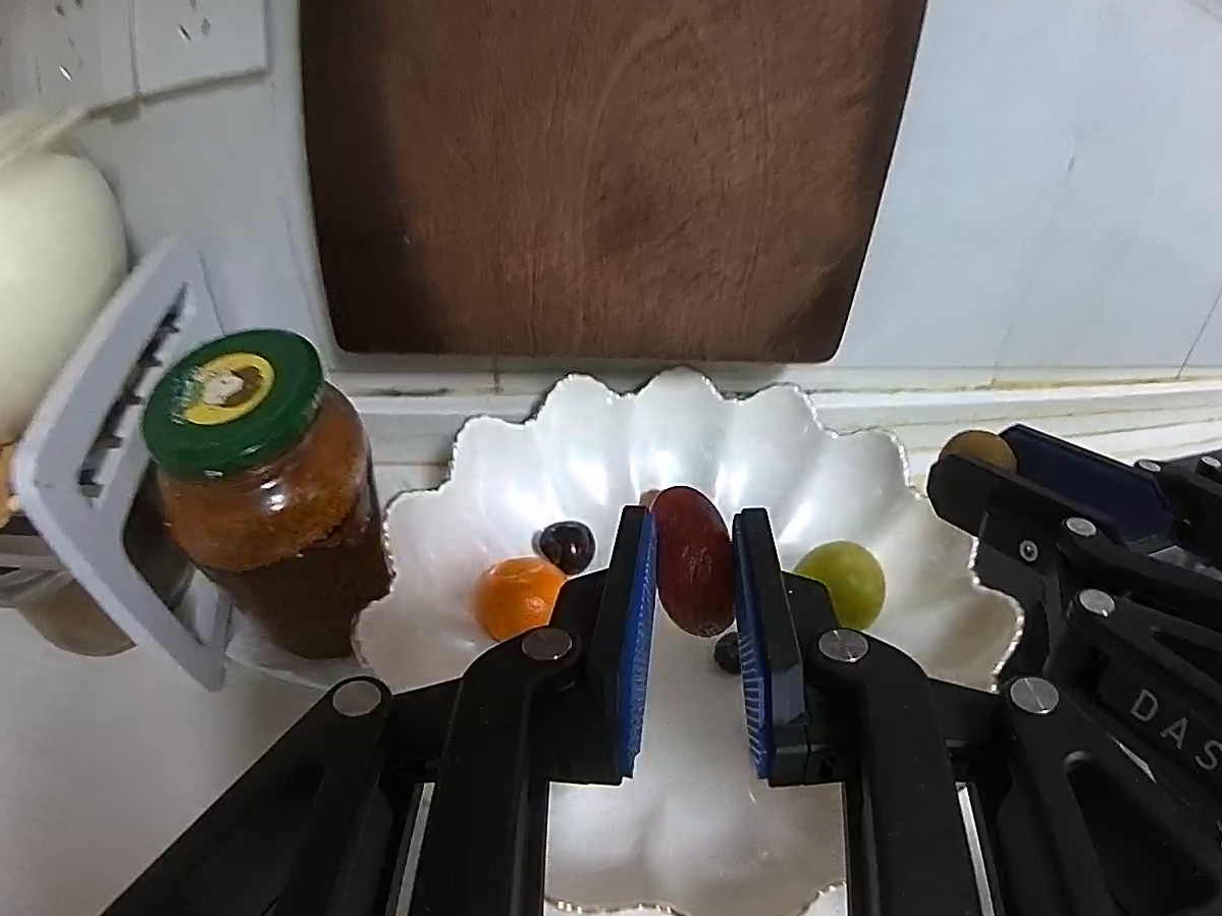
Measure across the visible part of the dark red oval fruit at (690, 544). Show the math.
Actual size ≈ 3.2 cm
Endpoints: (682, 486), (705, 637)
Apparent size = sqrt((705 - 682)^2 + (637 - 486)^2) = 153 px
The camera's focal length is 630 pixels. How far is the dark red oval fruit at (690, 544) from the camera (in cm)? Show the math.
Depth = focal length * actual size / apparent size = 630 * 3.2 / 153 = 13.2 cm
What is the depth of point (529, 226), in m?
0.269
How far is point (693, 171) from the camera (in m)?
0.266
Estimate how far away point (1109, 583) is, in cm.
9.6
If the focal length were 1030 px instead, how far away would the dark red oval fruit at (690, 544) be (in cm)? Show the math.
Depth = focal length * actual size / apparent size = 1030 * 3.2 / 153 = 21.5 cm
